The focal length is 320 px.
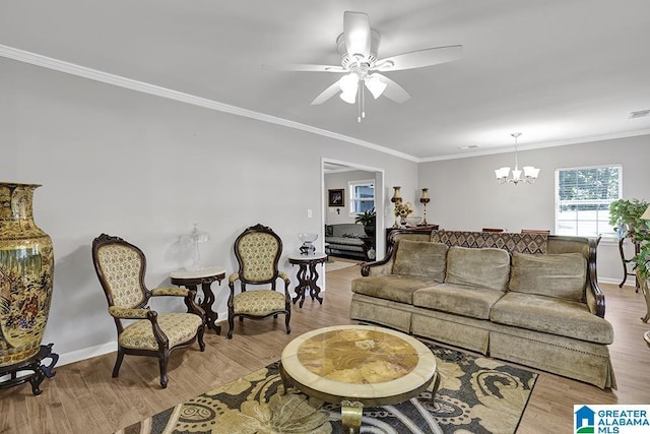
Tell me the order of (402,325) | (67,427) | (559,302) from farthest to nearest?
1. (402,325)
2. (559,302)
3. (67,427)

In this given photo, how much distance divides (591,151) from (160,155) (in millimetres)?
6930

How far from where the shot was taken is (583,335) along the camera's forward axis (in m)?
2.43

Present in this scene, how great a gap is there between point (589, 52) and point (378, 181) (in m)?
4.31

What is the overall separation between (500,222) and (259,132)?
5416 mm

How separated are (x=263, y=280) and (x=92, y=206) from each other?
6.26ft

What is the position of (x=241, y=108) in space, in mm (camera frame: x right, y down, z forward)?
(-1055, -1368, 3967)

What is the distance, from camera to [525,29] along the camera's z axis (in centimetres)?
226

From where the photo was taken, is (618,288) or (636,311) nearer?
(636,311)

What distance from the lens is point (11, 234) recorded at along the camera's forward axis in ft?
7.07

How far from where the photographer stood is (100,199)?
297 cm

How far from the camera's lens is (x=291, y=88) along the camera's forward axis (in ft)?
10.9

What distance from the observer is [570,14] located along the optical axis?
208 cm

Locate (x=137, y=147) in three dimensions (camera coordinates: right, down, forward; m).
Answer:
(-1.90, -0.70, 3.20)

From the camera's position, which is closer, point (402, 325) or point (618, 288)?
point (402, 325)

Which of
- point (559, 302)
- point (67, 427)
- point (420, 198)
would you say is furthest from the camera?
point (420, 198)

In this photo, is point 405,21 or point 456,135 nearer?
point 405,21

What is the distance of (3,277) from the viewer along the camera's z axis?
2.10m

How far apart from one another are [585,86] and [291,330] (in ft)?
13.4

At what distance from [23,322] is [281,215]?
290cm

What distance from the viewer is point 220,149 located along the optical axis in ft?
12.7

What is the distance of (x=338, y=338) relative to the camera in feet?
7.56

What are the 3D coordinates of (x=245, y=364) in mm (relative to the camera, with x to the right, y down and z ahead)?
(-697, 1288, 2756)
